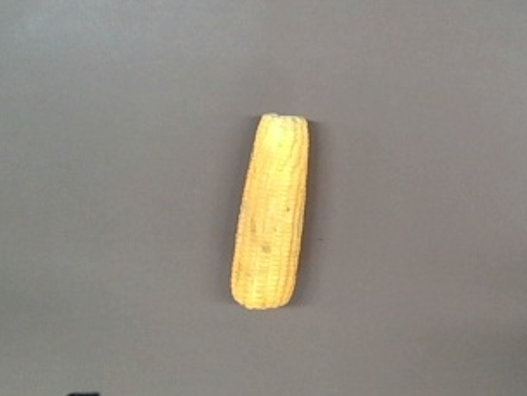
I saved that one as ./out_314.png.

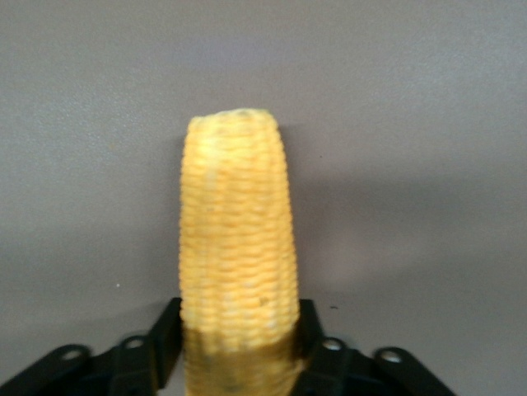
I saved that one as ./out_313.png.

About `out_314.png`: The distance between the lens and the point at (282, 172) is 510 millimetres.
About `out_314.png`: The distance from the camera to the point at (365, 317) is 565 millimetres.
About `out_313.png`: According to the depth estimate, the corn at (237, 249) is 117 millimetres from the camera.
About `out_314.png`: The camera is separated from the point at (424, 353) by 563 millimetres.
